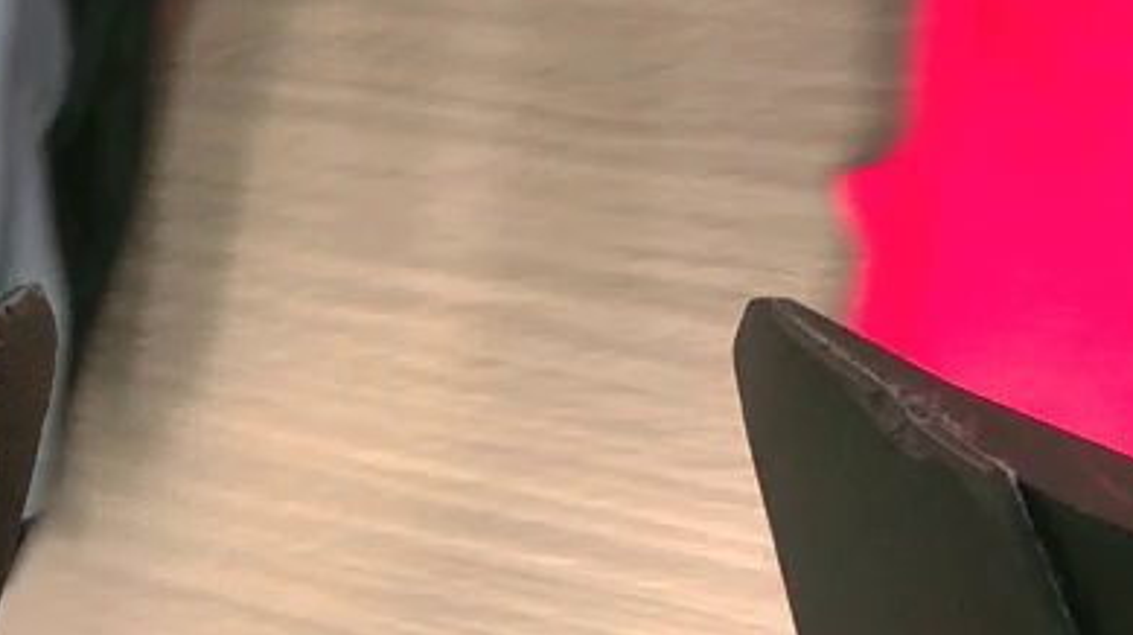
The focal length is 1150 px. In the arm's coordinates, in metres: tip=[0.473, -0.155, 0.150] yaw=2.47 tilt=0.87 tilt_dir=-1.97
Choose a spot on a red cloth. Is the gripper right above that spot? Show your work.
Red cloth: at (1111, 211)
Where the gripper would land: (574, 230)
Gap right in the image ≈ 0.106 m
Gap up in the image ≈ 0.010 m
Image right, in the arm's axes = (cos(yaw), sin(yaw)) = (cos(2.47), sin(2.47)) = (-0.783, 0.622)
Image up, in the arm's axes = (-sin(yaw), cos(yaw)) = (-0.622, -0.783)
Move = gap right · image right + gap up · image up = 0.106 · (-0.783, 0.622) + 0.010 · (-0.622, -0.783) = (-0.089, 0.058) m
Goal = tip + move = (0.473, -0.155) + (-0.089, 0.058) = (0.384, -0.097) m
Distance to move = √((-0.089)² + 0.058²) = 0.106 m
Lined up (within 0.02 m)? 0.106 ≥ 0.02, so no
